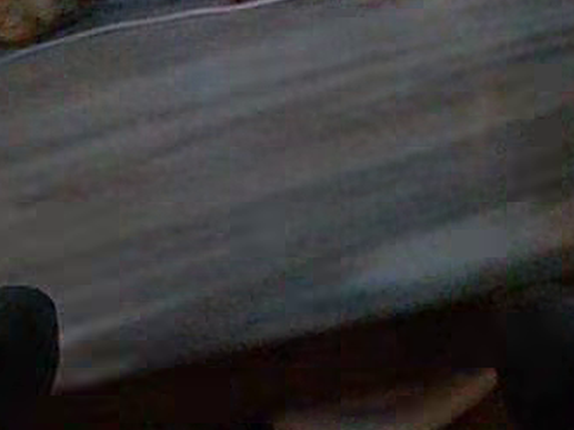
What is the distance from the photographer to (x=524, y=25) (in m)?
0.419

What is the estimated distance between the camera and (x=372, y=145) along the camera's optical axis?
0.310m

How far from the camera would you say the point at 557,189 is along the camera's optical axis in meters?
0.262

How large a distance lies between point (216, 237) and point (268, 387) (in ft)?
0.212

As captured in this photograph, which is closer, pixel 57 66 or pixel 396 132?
pixel 396 132

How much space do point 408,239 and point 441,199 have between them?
2.8 cm

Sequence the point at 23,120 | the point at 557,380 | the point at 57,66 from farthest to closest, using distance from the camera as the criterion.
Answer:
the point at 57,66 > the point at 23,120 > the point at 557,380

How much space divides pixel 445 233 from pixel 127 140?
0.175m

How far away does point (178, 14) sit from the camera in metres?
0.551

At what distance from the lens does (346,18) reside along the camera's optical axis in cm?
48.2

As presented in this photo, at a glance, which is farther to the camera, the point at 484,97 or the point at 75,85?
the point at 75,85

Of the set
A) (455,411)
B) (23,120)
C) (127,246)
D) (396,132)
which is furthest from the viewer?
(455,411)

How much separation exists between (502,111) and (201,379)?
18.8cm

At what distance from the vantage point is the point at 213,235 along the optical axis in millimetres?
263

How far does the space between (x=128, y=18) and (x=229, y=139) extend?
27.6 centimetres

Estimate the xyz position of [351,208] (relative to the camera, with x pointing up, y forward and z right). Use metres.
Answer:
(0.002, 0.268, 0.024)

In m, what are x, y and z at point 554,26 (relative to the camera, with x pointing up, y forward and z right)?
(0.103, 0.410, 0.147)

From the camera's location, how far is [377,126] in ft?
1.064

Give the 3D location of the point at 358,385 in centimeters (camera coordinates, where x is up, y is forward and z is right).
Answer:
(-5.6, 22.9, 2.4)

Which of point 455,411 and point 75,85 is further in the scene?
point 455,411

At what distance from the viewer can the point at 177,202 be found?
0.288 meters

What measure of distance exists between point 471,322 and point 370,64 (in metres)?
0.206

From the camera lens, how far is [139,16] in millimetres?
565
